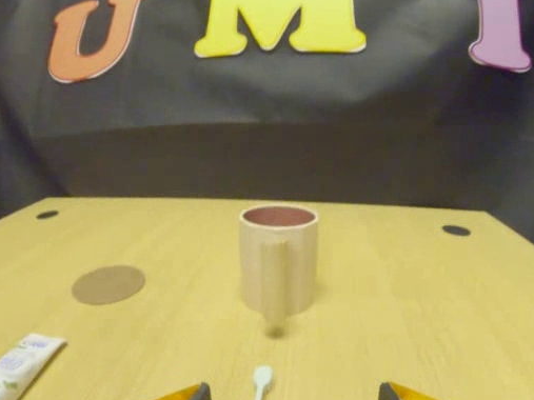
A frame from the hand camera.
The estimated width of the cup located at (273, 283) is 7.0cm.
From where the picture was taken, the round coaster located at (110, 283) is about 36.6cm away.
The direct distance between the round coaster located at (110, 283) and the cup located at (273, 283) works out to 23.1cm.
